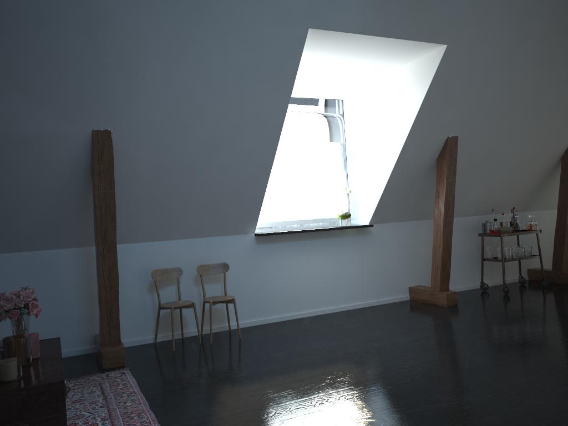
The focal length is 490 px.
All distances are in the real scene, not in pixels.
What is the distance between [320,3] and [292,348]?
2.79 metres

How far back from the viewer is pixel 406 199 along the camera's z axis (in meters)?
5.73

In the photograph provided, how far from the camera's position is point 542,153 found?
6.15m

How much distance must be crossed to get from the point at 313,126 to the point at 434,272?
258 inches

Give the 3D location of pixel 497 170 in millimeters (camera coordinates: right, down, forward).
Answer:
(2619, -526, 6024)

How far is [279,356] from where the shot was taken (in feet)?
13.0

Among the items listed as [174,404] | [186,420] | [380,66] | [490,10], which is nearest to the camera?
[186,420]

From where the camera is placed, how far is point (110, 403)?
3122mm

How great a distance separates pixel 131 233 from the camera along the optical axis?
4.52 metres

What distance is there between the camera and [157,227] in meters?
4.59

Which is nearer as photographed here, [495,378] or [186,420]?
[186,420]

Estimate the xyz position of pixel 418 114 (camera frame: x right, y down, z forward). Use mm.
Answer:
(1345, -985, 4920)

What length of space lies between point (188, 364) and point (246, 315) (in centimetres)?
125

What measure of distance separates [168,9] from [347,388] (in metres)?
2.80

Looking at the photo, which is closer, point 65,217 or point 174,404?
point 174,404

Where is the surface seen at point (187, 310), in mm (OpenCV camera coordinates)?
(-941, 958, 4812)

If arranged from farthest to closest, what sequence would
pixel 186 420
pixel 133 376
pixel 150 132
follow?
1. pixel 150 132
2. pixel 133 376
3. pixel 186 420

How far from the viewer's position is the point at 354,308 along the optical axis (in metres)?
5.63

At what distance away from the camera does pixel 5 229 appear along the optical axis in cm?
401

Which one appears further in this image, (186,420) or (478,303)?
(478,303)

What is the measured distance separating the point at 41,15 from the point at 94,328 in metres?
2.65

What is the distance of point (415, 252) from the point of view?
605 cm

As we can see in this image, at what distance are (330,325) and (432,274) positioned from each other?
1480 millimetres
